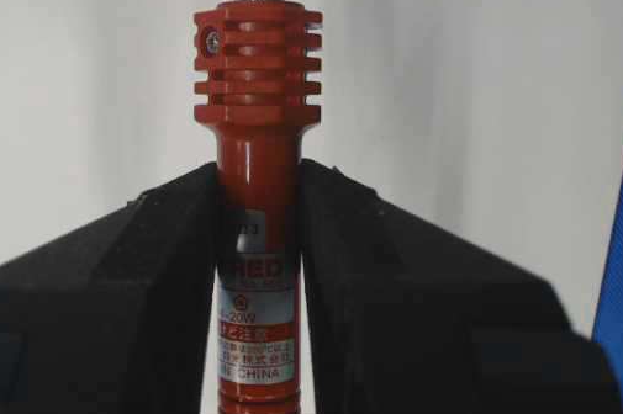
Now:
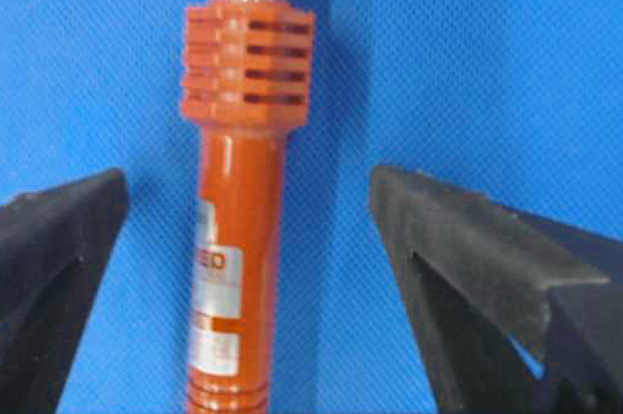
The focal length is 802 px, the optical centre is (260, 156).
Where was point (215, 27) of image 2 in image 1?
moved
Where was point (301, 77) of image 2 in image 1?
moved
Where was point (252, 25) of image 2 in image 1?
moved
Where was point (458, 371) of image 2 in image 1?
on the gripper
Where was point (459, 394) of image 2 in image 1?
on the gripper
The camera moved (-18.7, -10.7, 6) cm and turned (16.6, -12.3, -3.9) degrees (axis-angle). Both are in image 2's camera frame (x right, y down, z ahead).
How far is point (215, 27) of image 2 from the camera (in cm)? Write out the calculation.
In image 1: it moved, so can't triangulate
Estimated depth ≈ 15.1 cm
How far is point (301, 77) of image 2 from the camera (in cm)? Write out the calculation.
In image 1: it moved, so can't triangulate
Estimated depth ≈ 15.5 cm
